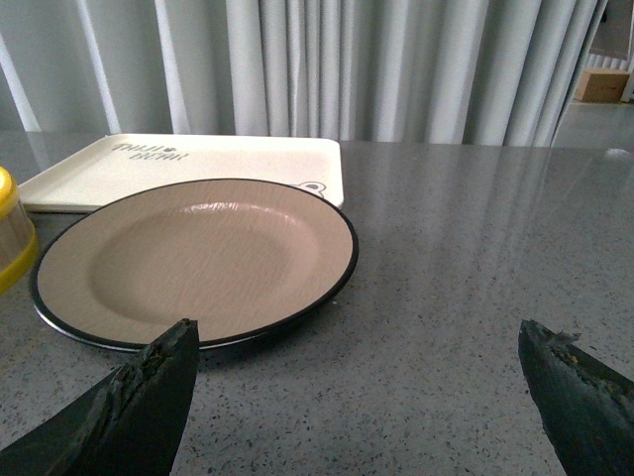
Question: How far off is point (452, 420) from whoever took this picture? Roughly is fine.
Answer: ~0.22 m

Question: Quick check: how far is point (246, 293) from point (214, 246)? Roughly is fine.
Answer: ~0.07 m

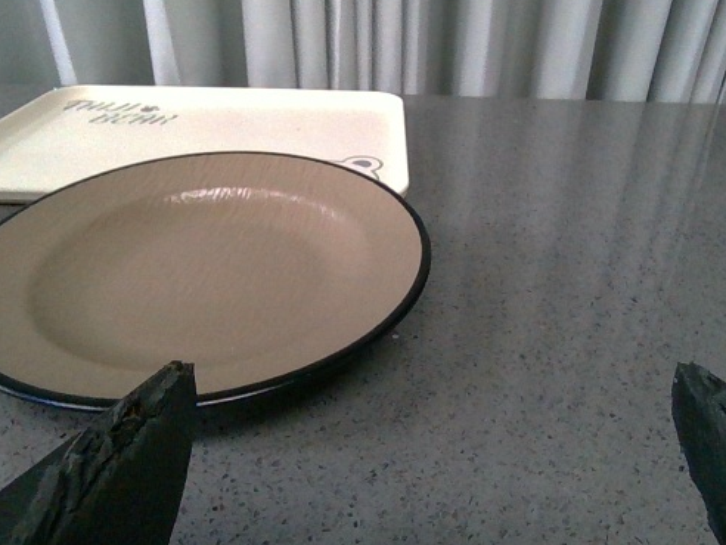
Question: How far off is point (340, 310) from whoever took this picture? Roughly is fine.
Answer: ~0.27 m

Question: Quick check: how far is point (335, 409) from point (81, 250)? Roughly is fine.
Answer: ~0.16 m

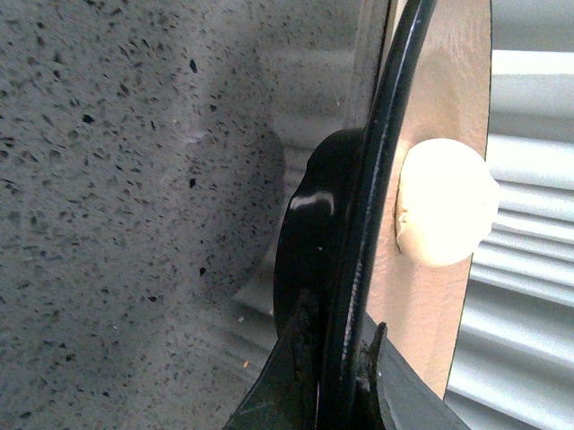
Question: How far off is point (38, 96) from whoever took this picture? Roughly is fine.
Answer: ~0.08 m

Question: Quick check: how far is point (555, 38) from point (160, 179)? Roughly is fine.
Answer: ~0.57 m

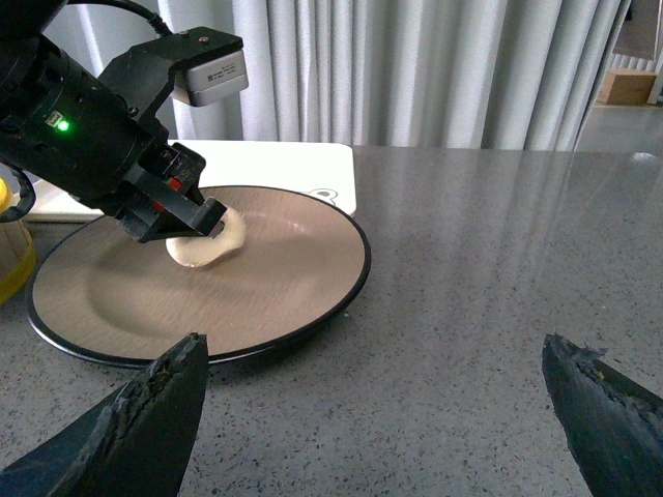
Question: How far off is point (316, 481) from whoever took this picture? Roughly is fine.
Answer: ~0.20 m

Question: Quick check: how far is point (153, 435) from point (628, 455)? Roughly is fine.
Answer: ~0.09 m

